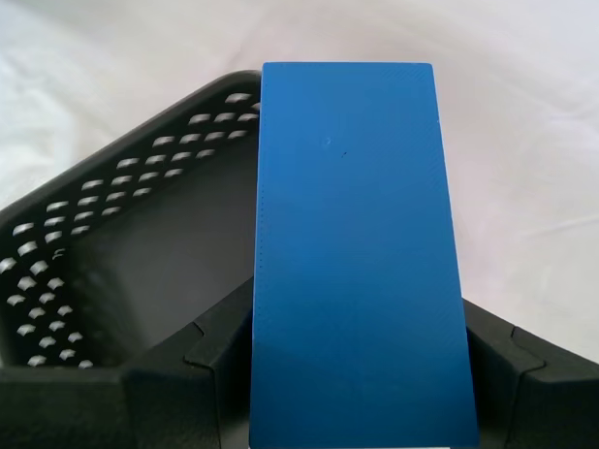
Query: What's the camera depth reading for point (x=583, y=189), in millimeters?
Result: 202 millimeters
Query: Let me know the depth of point (x=449, y=400). Answer in millimeters.
Result: 66 millimeters
Query: Estimate the true distance between point (x=166, y=40) and point (x=583, y=189). Answer in millimeters.
Result: 283 millimeters
Query: depth of point (x=96, y=338)
Answer in millimeters.
Result: 228 millimeters
